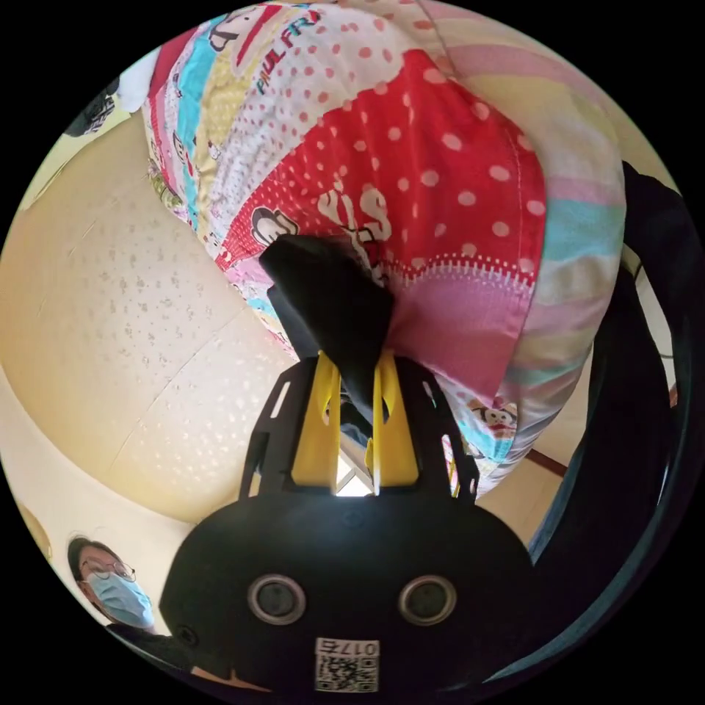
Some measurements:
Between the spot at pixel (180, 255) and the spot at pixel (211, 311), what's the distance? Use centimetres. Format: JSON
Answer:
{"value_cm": 39.5}
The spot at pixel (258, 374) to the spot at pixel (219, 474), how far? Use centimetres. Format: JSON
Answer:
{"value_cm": 112.2}
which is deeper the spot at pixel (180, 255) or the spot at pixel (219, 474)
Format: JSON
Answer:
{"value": "spot at pixel (219, 474)"}
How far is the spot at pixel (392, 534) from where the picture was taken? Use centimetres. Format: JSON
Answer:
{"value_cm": 4.0}
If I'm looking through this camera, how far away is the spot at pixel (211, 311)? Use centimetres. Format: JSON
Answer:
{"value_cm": 108.8}
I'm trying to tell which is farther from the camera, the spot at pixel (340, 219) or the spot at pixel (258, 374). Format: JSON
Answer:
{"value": "spot at pixel (258, 374)"}
